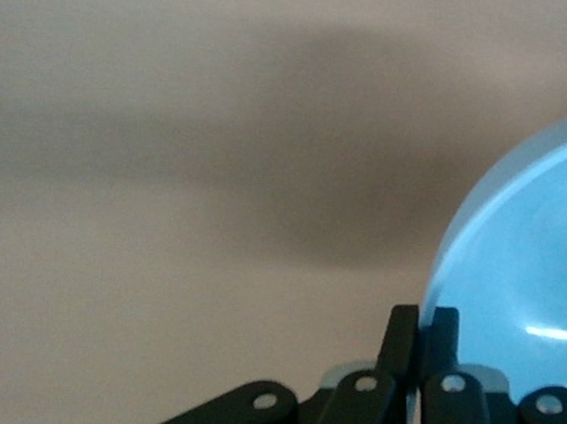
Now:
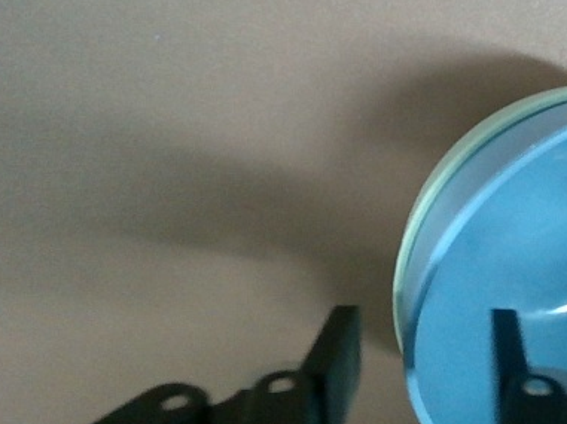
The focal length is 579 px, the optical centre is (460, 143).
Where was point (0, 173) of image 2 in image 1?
[462, 176]
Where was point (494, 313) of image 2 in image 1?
on the gripper
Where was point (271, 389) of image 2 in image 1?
on the gripper
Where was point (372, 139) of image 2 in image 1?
out of view
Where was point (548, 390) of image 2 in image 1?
on the gripper
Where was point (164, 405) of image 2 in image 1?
on the gripper
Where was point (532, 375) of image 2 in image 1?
on the gripper
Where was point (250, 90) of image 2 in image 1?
out of view
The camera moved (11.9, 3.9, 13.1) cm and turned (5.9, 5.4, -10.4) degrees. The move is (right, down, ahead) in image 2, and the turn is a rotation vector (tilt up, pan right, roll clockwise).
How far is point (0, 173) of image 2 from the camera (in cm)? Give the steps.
Match in image 1: (462, 176)
Lens distortion: small
Corrected for the turn = (462, 176) rotated by (-5.9, -5.4, 10.4) degrees = (396, 231)
Parallax in x = 396 − 0 = 396 px
Pixels from centre = 396 − 460 = -64 px
Depth = (focal length × move right − pixels from centre × move ahead) / parallax = (579 × 11.9 − (-64) × 13.1) / 396 = (6890.1 − (-838.4)) / 396 = 7728.5 / 396 = 19.5 cm
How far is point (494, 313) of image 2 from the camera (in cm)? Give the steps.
Match in image 1: it moves with the camera, so can't triangulate
Depth by eye ≈ 15.5 cm
